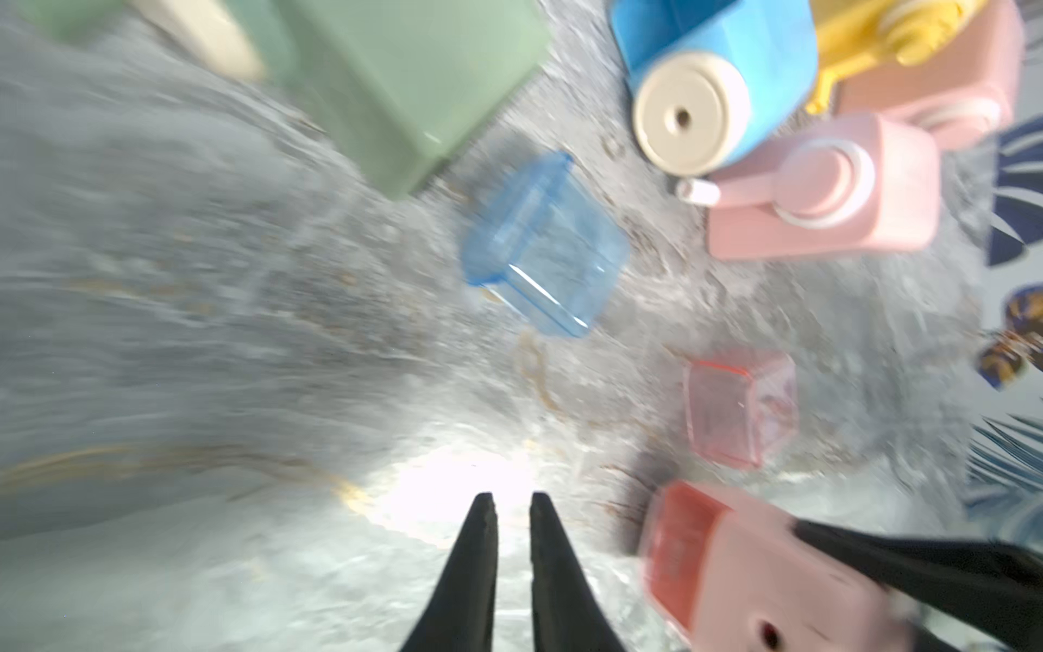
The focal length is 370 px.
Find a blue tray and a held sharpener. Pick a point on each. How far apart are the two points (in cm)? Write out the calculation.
Blue tray: at (544, 248), depth ~ 13.4 cm
Held sharpener: at (761, 577), depth ~ 13.9 cm
Offset across the image ~ 14.3 cm
Depth offset = 13.9 - 13.4 = 0.5 cm
Total distance = sqrt(offset across the image**2 + depth offset**2) = sqrt(14.3**2 + 0.5**2) = 14.3 cm
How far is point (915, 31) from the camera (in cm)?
19.3
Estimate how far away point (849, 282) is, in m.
0.300
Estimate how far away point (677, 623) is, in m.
0.164
